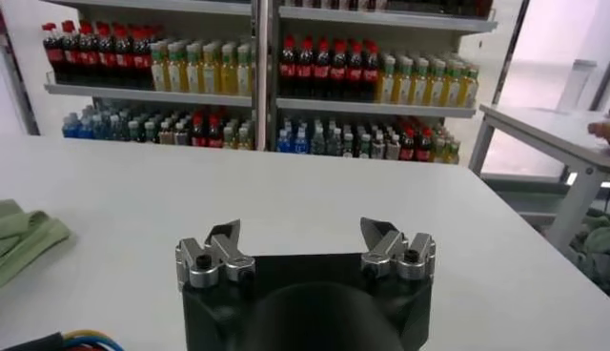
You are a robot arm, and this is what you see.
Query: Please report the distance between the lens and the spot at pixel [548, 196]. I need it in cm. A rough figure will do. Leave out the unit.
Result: 220
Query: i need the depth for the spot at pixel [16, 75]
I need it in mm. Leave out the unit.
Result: 1223
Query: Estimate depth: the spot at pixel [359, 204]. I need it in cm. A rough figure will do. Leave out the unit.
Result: 46
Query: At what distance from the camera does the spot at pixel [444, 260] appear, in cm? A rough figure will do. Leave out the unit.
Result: 36
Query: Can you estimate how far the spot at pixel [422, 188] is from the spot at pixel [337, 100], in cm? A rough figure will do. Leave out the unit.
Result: 89
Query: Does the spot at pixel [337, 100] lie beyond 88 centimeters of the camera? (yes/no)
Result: Yes.
